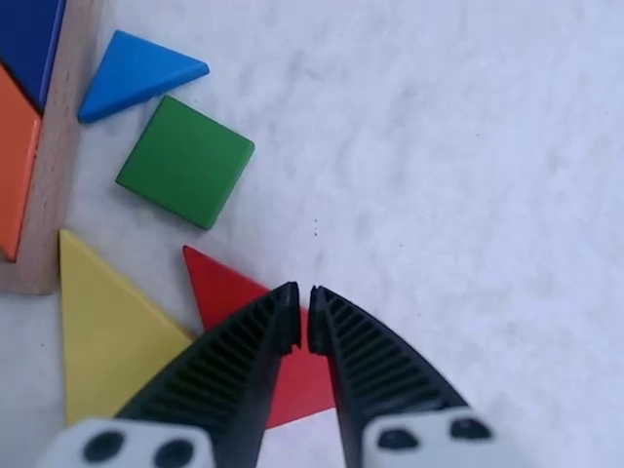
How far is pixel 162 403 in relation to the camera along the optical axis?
0.284 feet

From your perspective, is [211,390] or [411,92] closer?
[211,390]

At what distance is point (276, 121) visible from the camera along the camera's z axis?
0.167 m

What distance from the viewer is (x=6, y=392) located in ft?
0.498

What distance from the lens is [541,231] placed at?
0.567 ft

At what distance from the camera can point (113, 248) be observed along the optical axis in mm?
159

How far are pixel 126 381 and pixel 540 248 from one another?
0.159 meters

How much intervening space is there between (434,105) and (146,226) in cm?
11.9

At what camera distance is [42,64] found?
5.97 inches

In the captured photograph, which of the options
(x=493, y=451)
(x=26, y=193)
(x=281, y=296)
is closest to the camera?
(x=493, y=451)

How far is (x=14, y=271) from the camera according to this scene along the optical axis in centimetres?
14.8

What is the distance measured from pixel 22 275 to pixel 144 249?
0.128ft

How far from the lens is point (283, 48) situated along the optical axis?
6.67 inches

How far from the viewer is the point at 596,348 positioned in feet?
0.560

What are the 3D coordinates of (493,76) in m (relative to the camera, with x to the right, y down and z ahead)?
(0.068, -0.063, 0.176)

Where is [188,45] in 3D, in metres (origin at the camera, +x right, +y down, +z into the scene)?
(-0.051, -0.071, 0.166)

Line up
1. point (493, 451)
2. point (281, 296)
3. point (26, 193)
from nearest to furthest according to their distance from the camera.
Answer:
point (493, 451) < point (281, 296) < point (26, 193)

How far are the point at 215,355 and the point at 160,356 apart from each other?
0.195 ft

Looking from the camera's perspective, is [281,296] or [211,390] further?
[281,296]

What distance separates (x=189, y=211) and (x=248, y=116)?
0.141ft

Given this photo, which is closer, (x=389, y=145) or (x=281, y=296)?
(x=281, y=296)

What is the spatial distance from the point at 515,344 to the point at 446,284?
35mm

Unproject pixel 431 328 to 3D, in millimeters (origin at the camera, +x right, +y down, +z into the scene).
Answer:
(41, 35, 166)
